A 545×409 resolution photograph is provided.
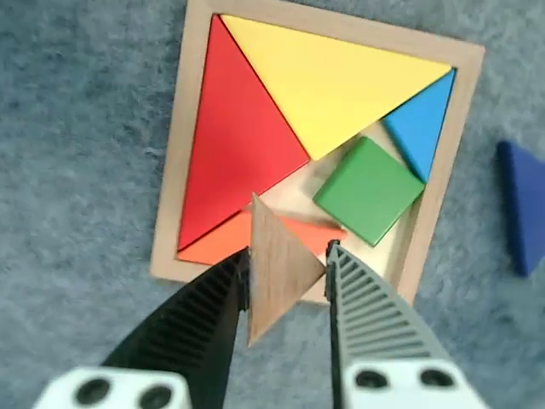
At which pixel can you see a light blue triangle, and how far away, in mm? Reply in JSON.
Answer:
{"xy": [422, 123], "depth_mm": 163}

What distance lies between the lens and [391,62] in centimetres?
15.7

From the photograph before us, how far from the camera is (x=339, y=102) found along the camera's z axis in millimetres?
158

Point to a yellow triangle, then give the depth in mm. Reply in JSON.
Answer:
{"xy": [331, 81], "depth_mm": 156}

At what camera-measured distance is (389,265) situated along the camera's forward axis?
0.597 ft

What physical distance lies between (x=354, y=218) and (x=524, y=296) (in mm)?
101

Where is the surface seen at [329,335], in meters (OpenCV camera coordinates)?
(0.028, 0.064, 0.189)

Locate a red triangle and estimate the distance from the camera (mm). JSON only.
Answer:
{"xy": [233, 141], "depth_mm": 157}

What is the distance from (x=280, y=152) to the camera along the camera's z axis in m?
0.159

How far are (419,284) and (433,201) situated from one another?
43 millimetres

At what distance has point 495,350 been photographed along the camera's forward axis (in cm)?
19.7

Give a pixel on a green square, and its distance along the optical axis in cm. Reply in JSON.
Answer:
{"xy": [369, 190], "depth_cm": 16.5}

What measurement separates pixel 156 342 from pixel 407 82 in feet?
0.446

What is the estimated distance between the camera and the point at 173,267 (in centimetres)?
16.7

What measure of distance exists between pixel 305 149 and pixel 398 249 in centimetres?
6.7

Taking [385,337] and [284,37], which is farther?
[284,37]

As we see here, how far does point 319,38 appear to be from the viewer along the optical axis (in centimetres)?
15.3

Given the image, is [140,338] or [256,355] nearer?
[140,338]

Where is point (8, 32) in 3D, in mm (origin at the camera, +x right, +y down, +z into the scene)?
(-105, -69, 152)

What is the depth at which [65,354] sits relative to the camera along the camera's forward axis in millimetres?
181

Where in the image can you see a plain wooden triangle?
(278, 269)

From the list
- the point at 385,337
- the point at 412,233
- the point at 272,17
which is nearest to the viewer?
the point at 385,337

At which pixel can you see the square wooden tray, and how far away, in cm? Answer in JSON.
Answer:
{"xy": [183, 162], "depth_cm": 15.9}
